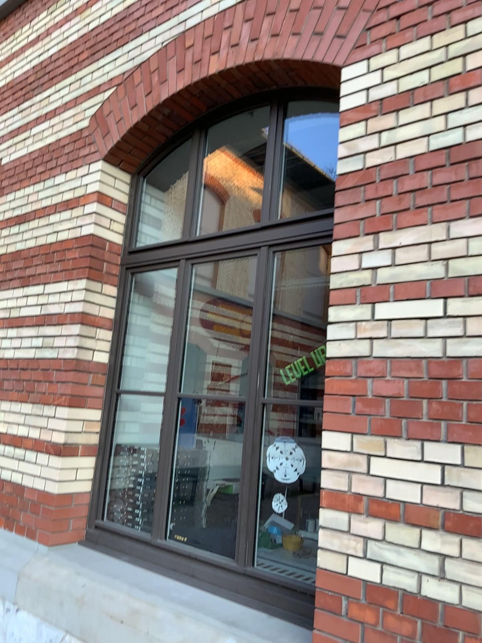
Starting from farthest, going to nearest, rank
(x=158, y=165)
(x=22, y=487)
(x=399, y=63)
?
1. (x=158, y=165)
2. (x=22, y=487)
3. (x=399, y=63)

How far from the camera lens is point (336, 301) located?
7.04ft

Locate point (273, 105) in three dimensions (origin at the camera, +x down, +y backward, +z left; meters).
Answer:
(-1.20, -3.05, -0.19)

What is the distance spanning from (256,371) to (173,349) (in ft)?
2.06

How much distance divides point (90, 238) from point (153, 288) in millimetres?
526

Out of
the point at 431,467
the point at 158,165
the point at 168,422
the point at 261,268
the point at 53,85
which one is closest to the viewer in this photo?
the point at 431,467

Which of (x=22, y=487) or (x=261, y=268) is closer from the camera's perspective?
(x=261, y=268)

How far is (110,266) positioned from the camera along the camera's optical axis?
329 cm

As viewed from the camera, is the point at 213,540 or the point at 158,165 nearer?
the point at 213,540

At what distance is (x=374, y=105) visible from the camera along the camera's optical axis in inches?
86.1

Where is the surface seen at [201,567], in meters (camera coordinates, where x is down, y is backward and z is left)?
(1.22, -2.57, 0.19)

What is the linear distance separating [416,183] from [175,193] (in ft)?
7.26

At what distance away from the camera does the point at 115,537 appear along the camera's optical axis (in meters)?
2.99

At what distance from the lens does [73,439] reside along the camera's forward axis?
10.4 feet

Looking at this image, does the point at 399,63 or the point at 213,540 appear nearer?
the point at 399,63

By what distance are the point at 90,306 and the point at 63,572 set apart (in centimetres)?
149

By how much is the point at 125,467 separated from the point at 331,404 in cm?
183

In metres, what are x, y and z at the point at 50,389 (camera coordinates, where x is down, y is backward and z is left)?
(0.46, -3.29, 1.17)

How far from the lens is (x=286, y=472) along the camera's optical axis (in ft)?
8.20

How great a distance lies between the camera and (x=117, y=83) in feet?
11.4

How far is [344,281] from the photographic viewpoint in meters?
2.14

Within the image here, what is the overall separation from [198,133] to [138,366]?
5.19ft

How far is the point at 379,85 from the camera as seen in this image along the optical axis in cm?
219
